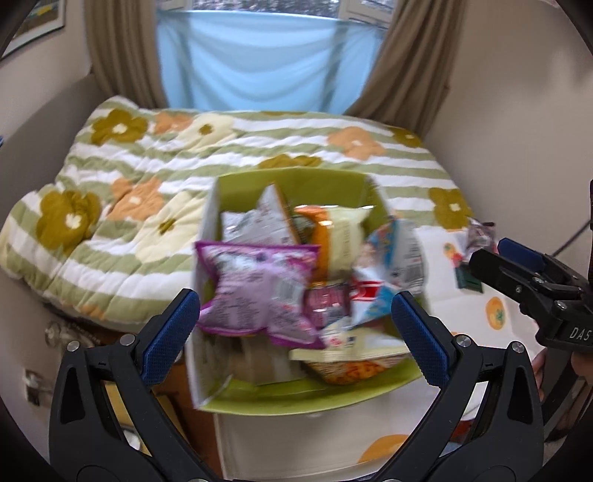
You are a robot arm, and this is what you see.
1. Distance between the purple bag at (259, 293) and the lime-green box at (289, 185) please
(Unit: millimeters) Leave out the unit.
211
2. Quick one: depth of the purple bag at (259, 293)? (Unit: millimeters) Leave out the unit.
179
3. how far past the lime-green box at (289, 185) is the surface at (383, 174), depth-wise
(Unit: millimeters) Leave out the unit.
538
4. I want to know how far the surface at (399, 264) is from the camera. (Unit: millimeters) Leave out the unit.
190
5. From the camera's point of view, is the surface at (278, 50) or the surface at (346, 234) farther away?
surface at (278, 50)
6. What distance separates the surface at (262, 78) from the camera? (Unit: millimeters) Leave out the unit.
1162
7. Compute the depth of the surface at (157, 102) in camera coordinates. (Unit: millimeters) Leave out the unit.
1040
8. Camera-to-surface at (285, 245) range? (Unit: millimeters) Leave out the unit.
257
